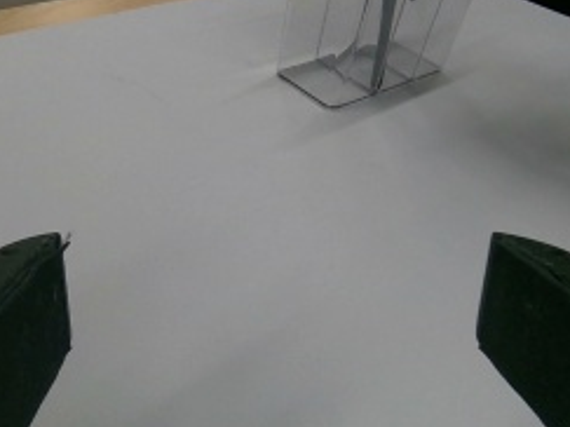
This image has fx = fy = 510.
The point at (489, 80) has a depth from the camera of 41.3 centimetres.
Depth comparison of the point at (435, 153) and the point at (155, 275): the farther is the point at (435, 153).
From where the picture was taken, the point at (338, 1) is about 30.7 centimetres away.
